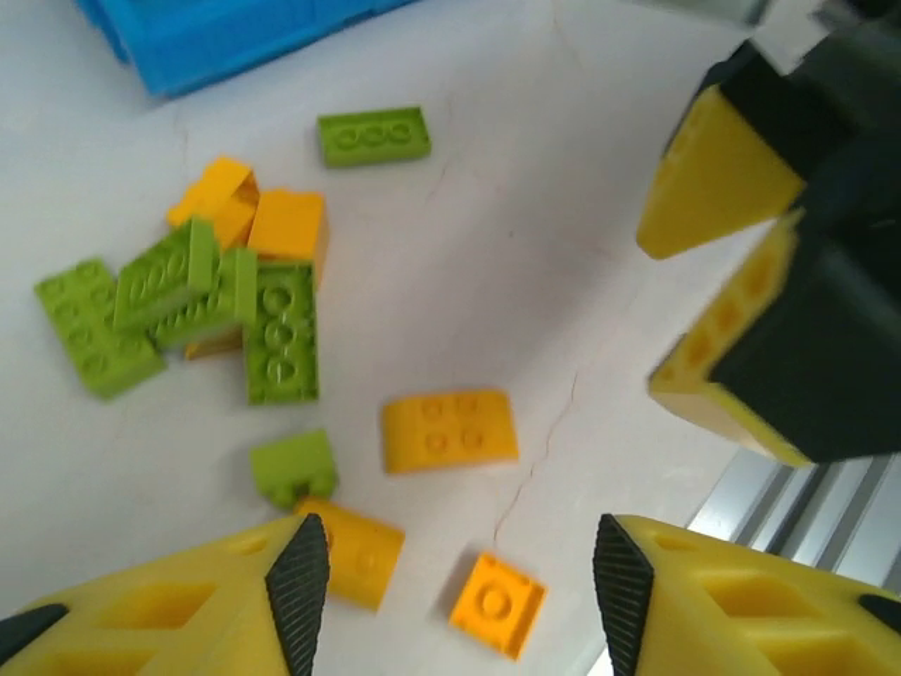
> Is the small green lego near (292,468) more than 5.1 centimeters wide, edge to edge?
No.
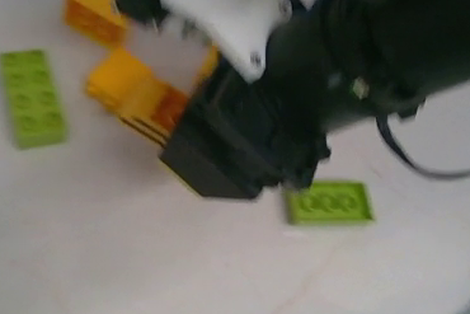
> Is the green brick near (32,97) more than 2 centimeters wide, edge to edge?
Yes.
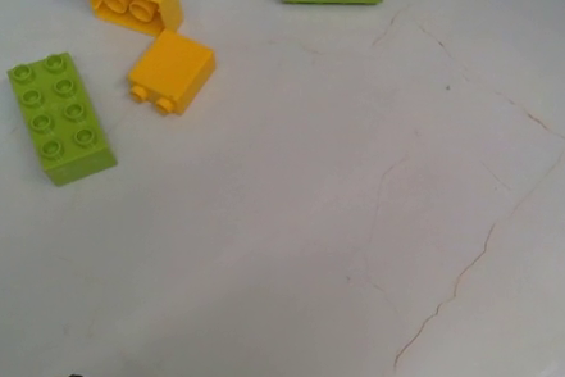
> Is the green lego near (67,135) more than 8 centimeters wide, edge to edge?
No.
